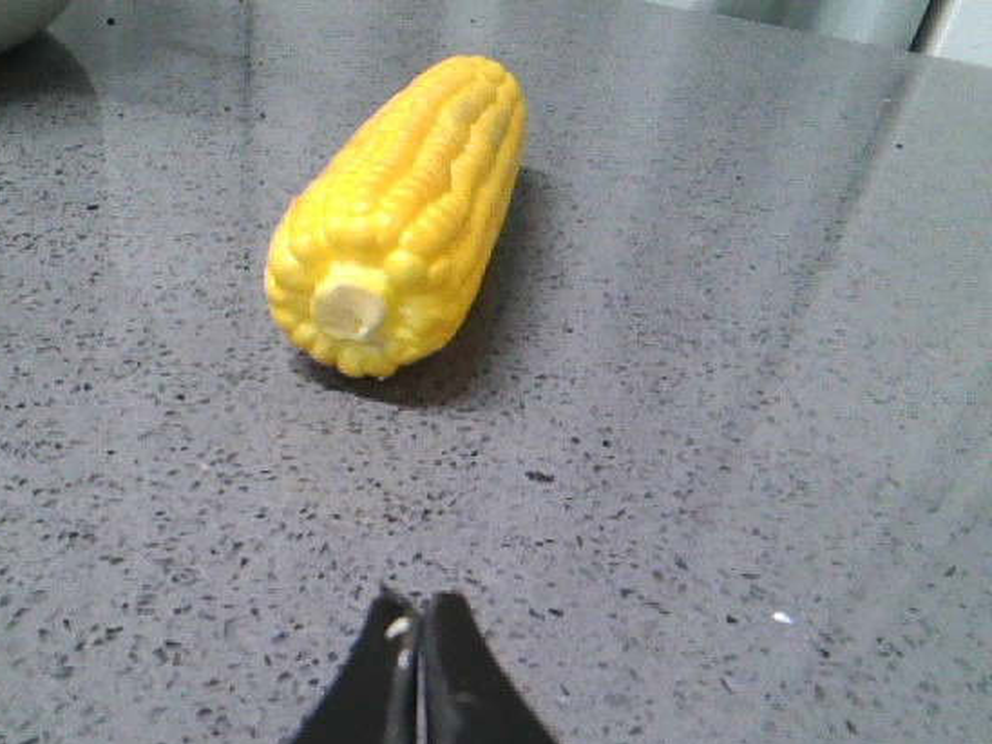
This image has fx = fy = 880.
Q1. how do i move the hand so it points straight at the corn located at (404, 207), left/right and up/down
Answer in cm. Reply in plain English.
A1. Adjust 0.3 cm left and 4.6 cm up.

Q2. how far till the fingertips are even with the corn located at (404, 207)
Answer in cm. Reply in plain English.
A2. About 9.9 cm.

